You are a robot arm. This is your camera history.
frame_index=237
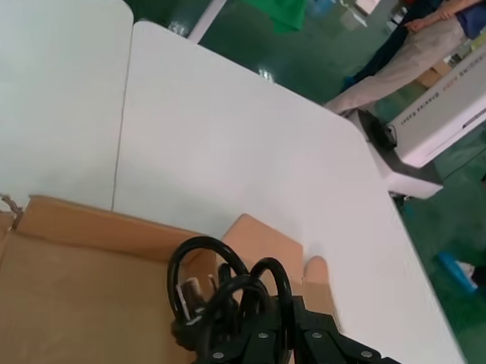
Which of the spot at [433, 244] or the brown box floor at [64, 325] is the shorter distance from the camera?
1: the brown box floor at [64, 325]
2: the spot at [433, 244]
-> 1: the brown box floor at [64, 325]
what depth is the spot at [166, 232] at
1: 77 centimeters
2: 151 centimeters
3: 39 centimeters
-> 3: 39 centimeters
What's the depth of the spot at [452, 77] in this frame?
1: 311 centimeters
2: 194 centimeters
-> 2: 194 centimeters
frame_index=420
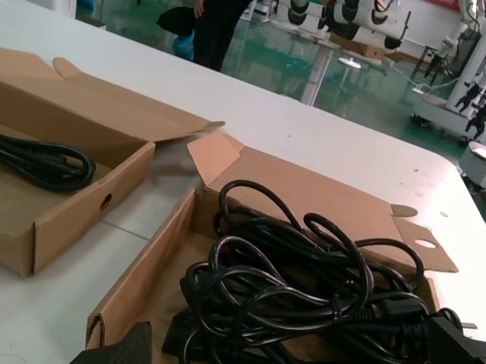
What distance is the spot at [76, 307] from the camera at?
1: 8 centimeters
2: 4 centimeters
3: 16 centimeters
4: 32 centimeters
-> 4: 32 centimeters
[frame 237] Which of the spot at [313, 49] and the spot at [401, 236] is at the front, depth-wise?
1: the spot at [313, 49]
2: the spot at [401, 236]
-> 2: the spot at [401, 236]
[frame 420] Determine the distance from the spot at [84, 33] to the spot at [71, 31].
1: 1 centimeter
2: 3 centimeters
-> 2: 3 centimeters
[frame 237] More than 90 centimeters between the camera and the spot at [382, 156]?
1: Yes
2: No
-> 1: Yes
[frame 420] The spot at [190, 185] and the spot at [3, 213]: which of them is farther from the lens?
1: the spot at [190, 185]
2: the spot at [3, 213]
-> 1: the spot at [190, 185]
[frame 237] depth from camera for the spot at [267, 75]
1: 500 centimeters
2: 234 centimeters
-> 2: 234 centimeters
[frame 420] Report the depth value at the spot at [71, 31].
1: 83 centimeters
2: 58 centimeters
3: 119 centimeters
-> 1: 83 centimeters
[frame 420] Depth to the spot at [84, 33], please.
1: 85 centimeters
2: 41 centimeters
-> 1: 85 centimeters
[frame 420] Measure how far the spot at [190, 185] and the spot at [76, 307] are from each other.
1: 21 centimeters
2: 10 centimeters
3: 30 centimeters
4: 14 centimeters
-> 1: 21 centimeters
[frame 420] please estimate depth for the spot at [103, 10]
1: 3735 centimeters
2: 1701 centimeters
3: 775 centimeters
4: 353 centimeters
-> 4: 353 centimeters
